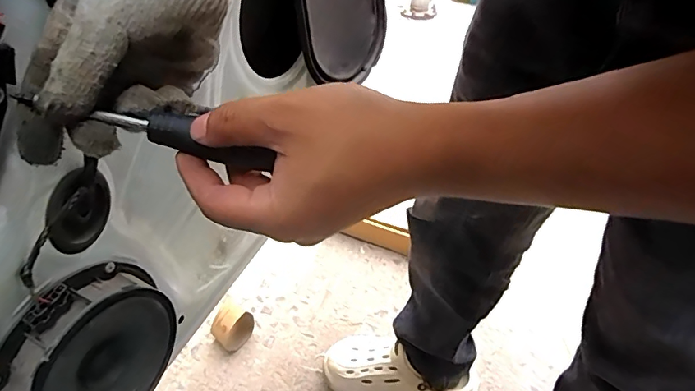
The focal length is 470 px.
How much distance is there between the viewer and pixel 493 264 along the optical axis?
65.4 centimetres

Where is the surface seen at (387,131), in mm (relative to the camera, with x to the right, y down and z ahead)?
(17, -29, 209)

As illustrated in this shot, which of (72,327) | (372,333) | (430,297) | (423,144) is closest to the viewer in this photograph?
(423,144)

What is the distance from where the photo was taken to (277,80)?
592mm

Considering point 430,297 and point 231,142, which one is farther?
point 430,297

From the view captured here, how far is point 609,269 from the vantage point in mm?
473

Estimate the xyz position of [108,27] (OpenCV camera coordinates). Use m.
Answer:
(-0.125, -0.088, 0.234)

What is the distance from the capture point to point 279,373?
88.0 centimetres

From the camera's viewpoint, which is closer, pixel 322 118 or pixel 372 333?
pixel 322 118

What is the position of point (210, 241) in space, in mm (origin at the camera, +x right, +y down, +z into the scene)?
(-164, 55, 545)

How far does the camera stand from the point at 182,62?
0.28m

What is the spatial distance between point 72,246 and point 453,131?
30.3 centimetres

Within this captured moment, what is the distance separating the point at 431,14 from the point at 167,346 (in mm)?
2010

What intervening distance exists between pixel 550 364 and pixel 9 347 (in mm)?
872

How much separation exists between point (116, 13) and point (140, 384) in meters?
0.33

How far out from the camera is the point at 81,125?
0.816ft

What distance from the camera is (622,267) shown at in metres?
0.45

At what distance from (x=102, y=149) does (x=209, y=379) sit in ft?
2.42

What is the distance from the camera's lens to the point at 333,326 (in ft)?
3.15

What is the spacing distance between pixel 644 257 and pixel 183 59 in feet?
1.38

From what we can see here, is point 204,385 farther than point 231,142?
Yes

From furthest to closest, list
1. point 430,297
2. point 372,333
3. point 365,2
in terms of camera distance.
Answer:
1. point 372,333
2. point 430,297
3. point 365,2

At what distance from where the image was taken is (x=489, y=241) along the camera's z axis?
2.128 feet
